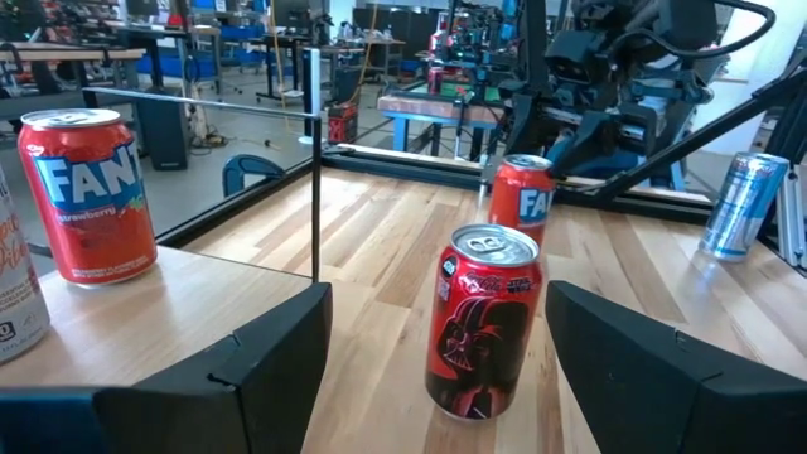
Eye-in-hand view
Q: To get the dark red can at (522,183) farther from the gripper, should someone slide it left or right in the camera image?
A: Right
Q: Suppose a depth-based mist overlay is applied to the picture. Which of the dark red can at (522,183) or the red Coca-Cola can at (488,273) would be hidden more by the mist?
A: The dark red can
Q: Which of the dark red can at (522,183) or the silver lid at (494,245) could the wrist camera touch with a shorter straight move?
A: The silver lid
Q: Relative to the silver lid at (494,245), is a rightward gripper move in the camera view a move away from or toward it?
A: Toward
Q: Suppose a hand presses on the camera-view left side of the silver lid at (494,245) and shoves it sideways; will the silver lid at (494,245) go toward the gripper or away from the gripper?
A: Away from the gripper
